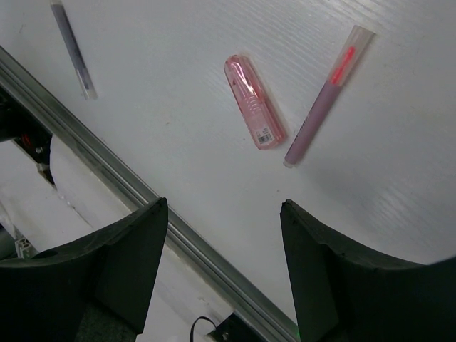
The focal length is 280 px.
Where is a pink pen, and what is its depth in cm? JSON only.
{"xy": [360, 37], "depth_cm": 18.6}
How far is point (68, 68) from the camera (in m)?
0.379
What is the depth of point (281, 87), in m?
0.231
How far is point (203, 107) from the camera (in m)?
0.282
